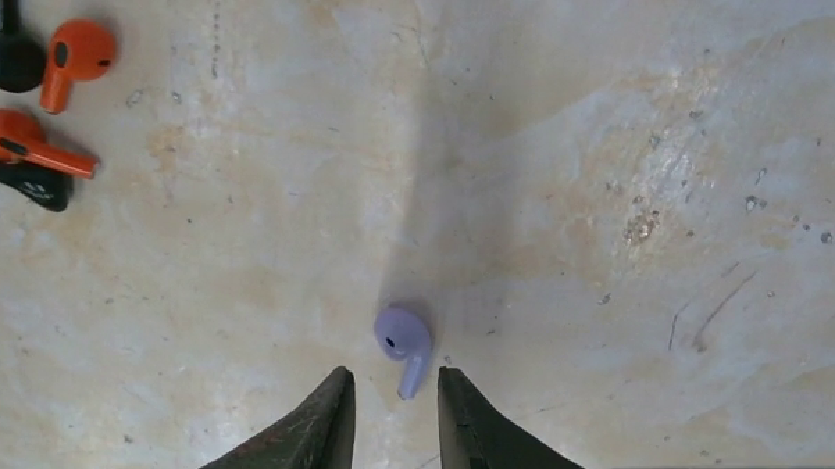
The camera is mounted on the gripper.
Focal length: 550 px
How far must the jaws travel forward to reach the level of the earbud located at column 402, row 333 (centimetres)?

about 1.9 cm

